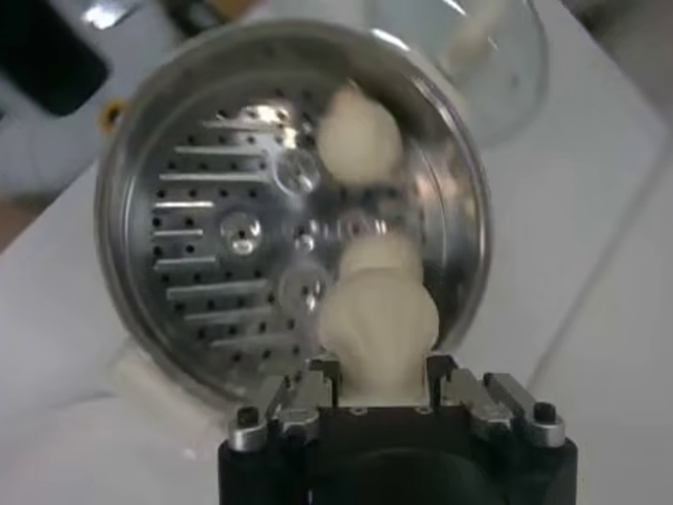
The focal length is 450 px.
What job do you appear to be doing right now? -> Moving buns into or out of a steamer
How far does the camera sit from pixel (x=318, y=231) in inches? No need to be exact. -> about 16 inches
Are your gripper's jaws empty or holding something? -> Holding something
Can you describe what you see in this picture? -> A black gripper holds a pale, bun-like item over a round, shiny metal pan with holes in its base, where more pale buns sit, all on a white surface.
What depth would a depth sensor at the camera report for the steamer located at (x=178, y=233) in inches? No need to be exact. -> about 15 inches
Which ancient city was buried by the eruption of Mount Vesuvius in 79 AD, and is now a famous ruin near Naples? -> It was Pompeii.
Between pixel (x=258, y=137) and pixel (x=121, y=103), what's closest to the camera? -> pixel (x=258, y=137)
How far away from the viewer does pixel (x=381, y=54) sit in inches? No need to be exact. -> about 14 inches
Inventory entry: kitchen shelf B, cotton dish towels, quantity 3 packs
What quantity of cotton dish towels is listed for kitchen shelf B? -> 3 packs
